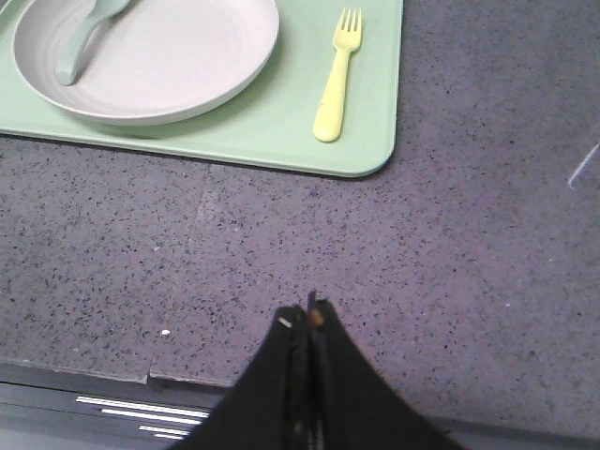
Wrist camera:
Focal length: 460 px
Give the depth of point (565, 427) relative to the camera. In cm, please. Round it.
It's roughly 26 cm from the lens.
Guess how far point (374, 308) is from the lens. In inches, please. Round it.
12 in.
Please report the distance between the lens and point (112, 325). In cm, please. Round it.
It's about 29 cm away.
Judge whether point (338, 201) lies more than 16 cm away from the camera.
Yes
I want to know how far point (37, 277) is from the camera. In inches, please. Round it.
It's about 12 in away.
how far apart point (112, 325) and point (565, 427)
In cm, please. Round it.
About 28 cm.
